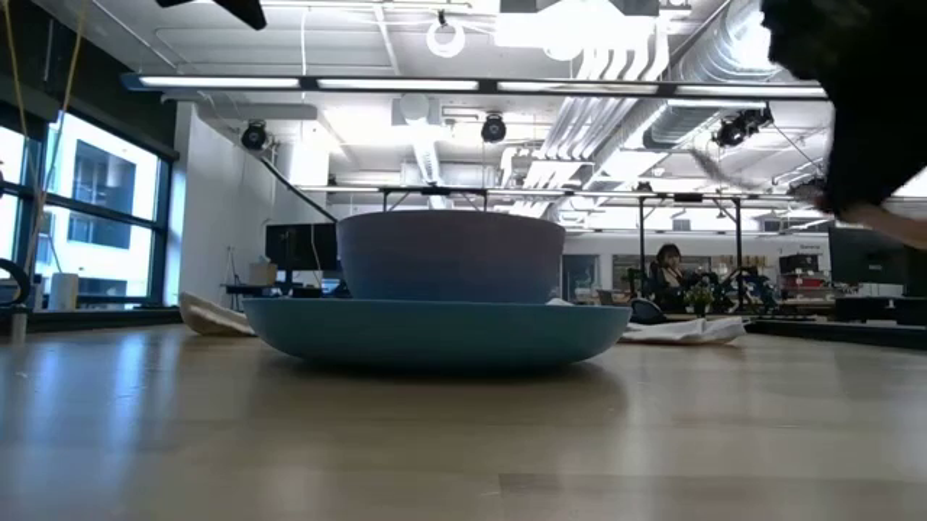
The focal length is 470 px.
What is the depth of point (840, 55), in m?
0.29
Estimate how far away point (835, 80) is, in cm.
24.9
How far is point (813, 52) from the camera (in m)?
0.29
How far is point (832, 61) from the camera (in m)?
0.29
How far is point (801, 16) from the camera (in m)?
0.24
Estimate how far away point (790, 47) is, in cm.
29.1
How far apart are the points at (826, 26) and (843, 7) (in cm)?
6.9
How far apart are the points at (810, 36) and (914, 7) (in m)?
0.10
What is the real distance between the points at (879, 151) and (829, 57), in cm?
9.2
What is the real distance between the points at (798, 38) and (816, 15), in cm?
1.4
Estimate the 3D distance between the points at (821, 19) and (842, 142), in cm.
7.6
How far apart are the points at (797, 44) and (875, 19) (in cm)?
7.2
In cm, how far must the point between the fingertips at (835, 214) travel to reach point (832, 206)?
0.7
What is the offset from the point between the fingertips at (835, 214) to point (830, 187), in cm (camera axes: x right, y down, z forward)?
-0.5, -1.5, -0.3
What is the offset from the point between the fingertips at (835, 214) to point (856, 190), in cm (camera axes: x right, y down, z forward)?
0.0, -1.1, -1.5
